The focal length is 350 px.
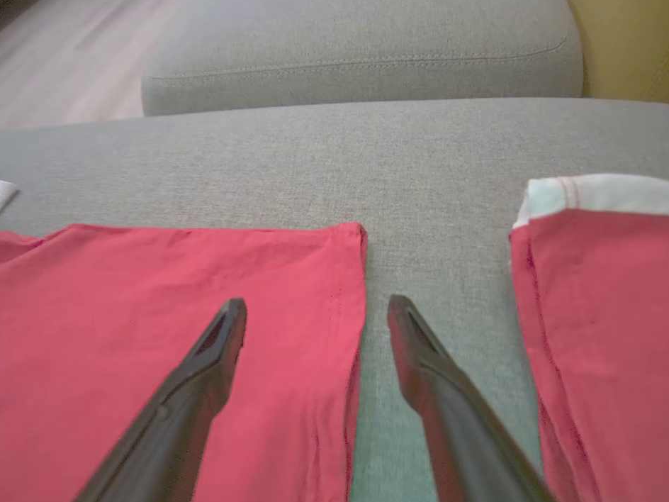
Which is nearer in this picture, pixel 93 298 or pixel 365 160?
pixel 93 298

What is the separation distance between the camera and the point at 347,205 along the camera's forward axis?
209 mm

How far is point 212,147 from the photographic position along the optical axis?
0.266 metres

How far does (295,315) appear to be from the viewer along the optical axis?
0.547 ft

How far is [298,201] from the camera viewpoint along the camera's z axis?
0.214 meters

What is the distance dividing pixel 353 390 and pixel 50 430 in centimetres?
14.1

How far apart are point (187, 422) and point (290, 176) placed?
18.6 cm

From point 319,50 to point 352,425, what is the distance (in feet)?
1.296

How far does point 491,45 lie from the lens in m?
0.376

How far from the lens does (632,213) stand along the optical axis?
0.448 ft

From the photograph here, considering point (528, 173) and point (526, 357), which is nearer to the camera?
point (526, 357)

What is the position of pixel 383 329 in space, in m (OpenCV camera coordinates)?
(0.022, 0.036, 0.160)

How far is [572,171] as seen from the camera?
8.43 inches

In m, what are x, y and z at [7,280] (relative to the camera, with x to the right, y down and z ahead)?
(-0.198, 0.017, 0.194)

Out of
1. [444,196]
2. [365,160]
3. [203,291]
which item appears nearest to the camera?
[203,291]

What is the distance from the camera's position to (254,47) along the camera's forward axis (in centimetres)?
41.9

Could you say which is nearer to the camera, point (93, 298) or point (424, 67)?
point (93, 298)

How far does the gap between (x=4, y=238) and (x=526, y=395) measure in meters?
0.303

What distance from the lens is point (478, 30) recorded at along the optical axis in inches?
14.98

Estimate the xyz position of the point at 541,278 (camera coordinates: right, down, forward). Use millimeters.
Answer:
(80, 11, 139)

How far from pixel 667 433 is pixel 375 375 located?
0.097m

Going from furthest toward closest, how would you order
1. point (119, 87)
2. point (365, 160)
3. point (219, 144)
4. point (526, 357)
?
point (119, 87)
point (219, 144)
point (365, 160)
point (526, 357)

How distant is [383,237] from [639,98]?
345mm
